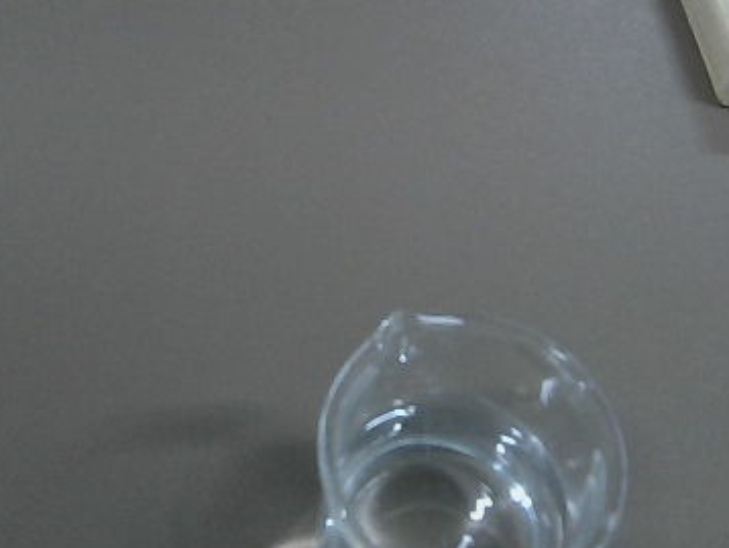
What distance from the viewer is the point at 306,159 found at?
26.4 centimetres

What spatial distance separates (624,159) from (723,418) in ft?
0.274

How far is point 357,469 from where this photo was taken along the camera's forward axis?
213 mm

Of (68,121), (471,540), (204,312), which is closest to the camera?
(471,540)

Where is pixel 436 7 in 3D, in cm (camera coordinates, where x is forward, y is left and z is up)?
(30.8, -2.4, 8.9)

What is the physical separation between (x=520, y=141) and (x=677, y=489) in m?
0.109

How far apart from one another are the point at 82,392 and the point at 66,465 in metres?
0.017

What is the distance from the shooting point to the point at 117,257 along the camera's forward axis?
240 millimetres

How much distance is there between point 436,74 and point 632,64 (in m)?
0.067

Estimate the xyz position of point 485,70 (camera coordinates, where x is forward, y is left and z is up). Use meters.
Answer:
(0.293, -0.038, 0.064)

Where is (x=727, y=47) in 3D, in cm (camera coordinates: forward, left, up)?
(28.7, -11.5, 7.1)

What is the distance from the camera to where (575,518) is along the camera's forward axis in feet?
0.698

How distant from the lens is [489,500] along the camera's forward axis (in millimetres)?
214

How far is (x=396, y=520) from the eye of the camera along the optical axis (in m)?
0.209

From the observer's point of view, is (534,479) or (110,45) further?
(110,45)

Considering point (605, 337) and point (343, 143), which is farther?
point (343, 143)

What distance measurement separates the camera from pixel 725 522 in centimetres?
21.6

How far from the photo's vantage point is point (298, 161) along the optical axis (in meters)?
0.264

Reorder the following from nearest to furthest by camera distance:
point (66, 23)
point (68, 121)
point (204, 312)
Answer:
point (204, 312) < point (68, 121) < point (66, 23)

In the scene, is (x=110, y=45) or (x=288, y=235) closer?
(x=288, y=235)

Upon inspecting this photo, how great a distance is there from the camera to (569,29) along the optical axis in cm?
30.8

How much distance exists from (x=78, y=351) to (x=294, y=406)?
2.04 inches

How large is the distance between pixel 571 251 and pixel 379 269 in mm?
54
